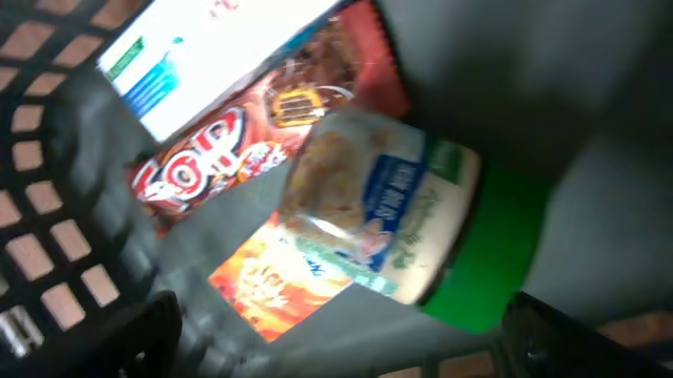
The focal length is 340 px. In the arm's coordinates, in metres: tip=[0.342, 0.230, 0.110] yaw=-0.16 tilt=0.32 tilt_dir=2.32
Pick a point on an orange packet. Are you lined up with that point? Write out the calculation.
Orange packet: pixel (274, 280)
Going straight down, the gripper lands at: (351, 275)
Error right in the image: about -0.050 m
Error up in the image: about -0.033 m
Image right, in the arm's axes = (cos(yaw), sin(yaw)) = (cos(-0.16), sin(-0.16)) = (0.987, -0.159)
Image up, in the arm's axes = (-sin(yaw), cos(yaw)) = (0.159, 0.987)
Move = error right * image right + error up * image up = -0.050 * (0.987, -0.159) + (-0.033) * (0.159, 0.987) = (-0.055, -0.025) m
Target = tip + move = (0.342, 0.230) + (-0.055, -0.025) = (0.287, 0.205) m
Length of the move = sqrt((-0.055)^2 + (-0.025)^2) = 0.060 m
Lined up (within 0.02 m)? 0.060 >= 0.02, so no
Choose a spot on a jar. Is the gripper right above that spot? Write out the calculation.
Jar: pixel (383, 211)
Going straight down, the gripper lands at: (351, 275)
Error right in the image: about 0.009 m
Error up in the image: about 0.024 m
Image right, in the arm's axes = (cos(yaw), sin(yaw)) = (cos(-0.16), sin(-0.16)) = (0.987, -0.159)
Image up, in the arm's axes = (-sin(yaw), cos(yaw)) = (0.159, 0.987)
Move = error right * image right + error up * image up = 0.009 * (0.987, -0.159) + 0.024 * (0.159, 0.987) = (0.013, 0.022) m
Target = tip + move = (0.342, 0.230) + (0.013, 0.022) = (0.355, 0.252) m
Length of the move = sqrt(0.013^2 + 0.022^2) = 0.026 m
Lined up (within 0.02 m)? 0.026 >= 0.02, so no
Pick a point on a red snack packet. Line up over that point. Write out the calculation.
Red snack packet: pixel (226, 142)
Going straight down, the gripper lands at: (351, 275)
Error right in the image: about -0.079 m
Error up in the image: about 0.035 m
Image right, in the arm's axes = (cos(yaw), sin(yaw)) = (cos(-0.16), sin(-0.16)) = (0.987, -0.159)
Image up, in the arm's axes = (-sin(yaw), cos(yaw)) = (0.159, 0.987)
Move = error right * image right + error up * image up = -0.079 * (0.987, -0.159) + 0.035 * (0.159, 0.987) = (-0.072, 0.047) m
Target = tip + move = (0.342, 0.230) + (-0.072, 0.047) = (0.270, 0.277) m
Length of the move = sqrt((-0.072)^2 + 0.047^2) = 0.086 m
Lined up to begin with (within 0.02 m)? 0.086 >= 0.02, so no
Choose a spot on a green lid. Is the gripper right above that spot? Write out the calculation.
Green lid: pixel (506, 263)
Going straight down, the gripper lands at: (351, 275)
Error right in the image: about 0.047 m
Error up in the image: about 0.009 m
Image right, in the arm's axes = (cos(yaw), sin(yaw)) = (cos(-0.16), sin(-0.16)) = (0.987, -0.159)
Image up, in the arm's axes = (-sin(yaw), cos(yaw)) = (0.159, 0.987)
Move = error right * image right + error up * image up = 0.047 * (0.987, -0.159) + 0.009 * (0.159, 0.987) = (0.048, 0.001) m
Target = tip + move = (0.342, 0.230) + (0.048, 0.001) = (0.390, 0.231) m
Length of the move = sqrt(0.048^2 + 0.001^2) = 0.048 m
Lined up (within 0.02 m)? 0.048 >= 0.02, so no
